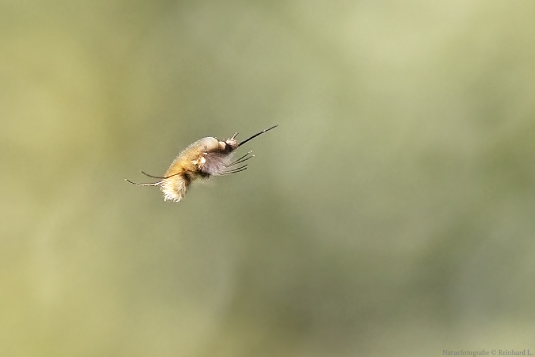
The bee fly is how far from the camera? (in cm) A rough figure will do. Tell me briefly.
Around 9 centimetres.
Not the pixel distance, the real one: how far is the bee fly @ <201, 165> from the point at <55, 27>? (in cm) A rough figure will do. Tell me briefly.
About 5 centimetres, straight-line.
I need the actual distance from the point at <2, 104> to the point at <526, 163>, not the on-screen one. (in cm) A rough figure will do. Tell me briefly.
Around 9 centimetres, point to point.
